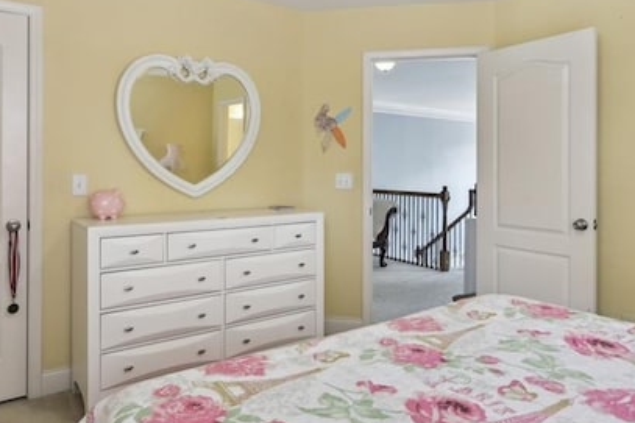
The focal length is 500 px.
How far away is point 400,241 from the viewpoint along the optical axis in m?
7.29

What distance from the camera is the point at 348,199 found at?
3637 millimetres

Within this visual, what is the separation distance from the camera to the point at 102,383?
2.41 m

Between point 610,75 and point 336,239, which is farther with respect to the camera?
point 336,239

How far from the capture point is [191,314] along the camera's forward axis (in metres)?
2.63

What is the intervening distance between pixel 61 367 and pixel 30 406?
229mm

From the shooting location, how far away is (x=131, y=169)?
2.88 metres

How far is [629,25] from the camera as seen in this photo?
2674mm

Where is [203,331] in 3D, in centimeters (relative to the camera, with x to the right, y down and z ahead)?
(-61, 63, 269)

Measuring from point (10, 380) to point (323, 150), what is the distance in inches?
91.8

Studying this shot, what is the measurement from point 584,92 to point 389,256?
480 centimetres

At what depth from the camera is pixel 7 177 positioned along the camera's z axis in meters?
2.47

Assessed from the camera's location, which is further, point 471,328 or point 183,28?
point 183,28

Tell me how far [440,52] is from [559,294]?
1.70 meters

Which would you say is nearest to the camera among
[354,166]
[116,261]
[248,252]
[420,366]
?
[420,366]

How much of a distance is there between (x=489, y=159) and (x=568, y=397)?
2247 mm

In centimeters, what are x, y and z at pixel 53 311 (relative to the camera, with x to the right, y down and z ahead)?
(-142, 53, 269)

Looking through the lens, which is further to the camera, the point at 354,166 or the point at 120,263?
the point at 354,166

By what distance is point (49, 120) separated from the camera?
258 centimetres

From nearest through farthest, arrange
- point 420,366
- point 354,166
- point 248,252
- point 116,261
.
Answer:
point 420,366 → point 116,261 → point 248,252 → point 354,166

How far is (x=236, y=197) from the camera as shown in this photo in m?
3.35

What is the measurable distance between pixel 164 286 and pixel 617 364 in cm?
193

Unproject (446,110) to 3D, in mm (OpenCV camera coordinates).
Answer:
(2343, -1862, 9033)
